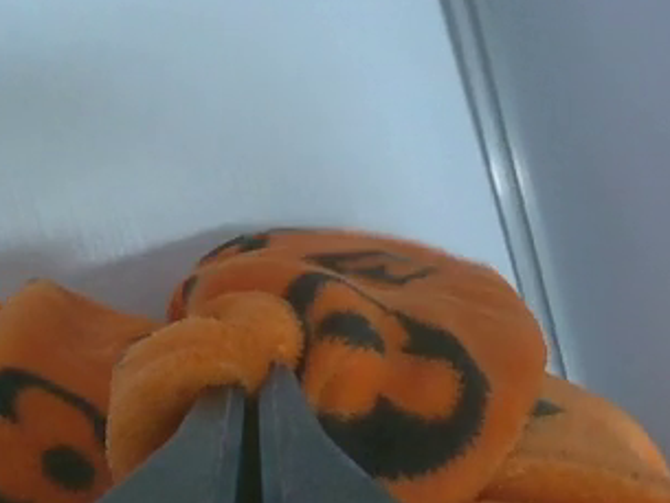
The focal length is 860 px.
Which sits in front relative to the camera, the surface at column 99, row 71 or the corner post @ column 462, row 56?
surface at column 99, row 71
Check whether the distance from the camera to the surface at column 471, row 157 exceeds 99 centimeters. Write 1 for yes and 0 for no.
0
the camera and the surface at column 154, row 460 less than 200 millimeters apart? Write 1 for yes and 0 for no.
1
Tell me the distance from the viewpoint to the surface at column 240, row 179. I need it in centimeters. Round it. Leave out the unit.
43
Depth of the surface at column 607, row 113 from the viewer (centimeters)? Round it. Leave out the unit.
50
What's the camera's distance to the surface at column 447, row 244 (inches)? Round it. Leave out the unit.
19
